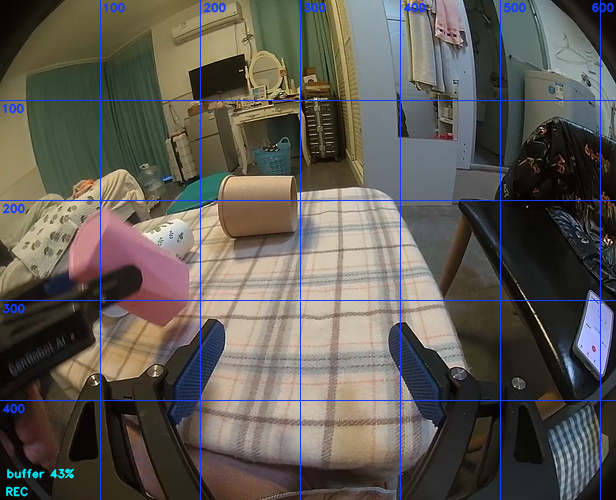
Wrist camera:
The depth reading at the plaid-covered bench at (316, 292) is 22.3 cm.
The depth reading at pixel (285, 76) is 203.5 cm.
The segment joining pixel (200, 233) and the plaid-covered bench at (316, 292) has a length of 24.0 cm.
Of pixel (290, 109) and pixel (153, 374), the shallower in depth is pixel (153, 374).
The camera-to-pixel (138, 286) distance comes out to 12.5 cm.
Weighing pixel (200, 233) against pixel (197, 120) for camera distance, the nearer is pixel (200, 233).
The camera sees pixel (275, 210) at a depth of 27.3 cm.
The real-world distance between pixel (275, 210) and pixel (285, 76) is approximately 263.6 cm.
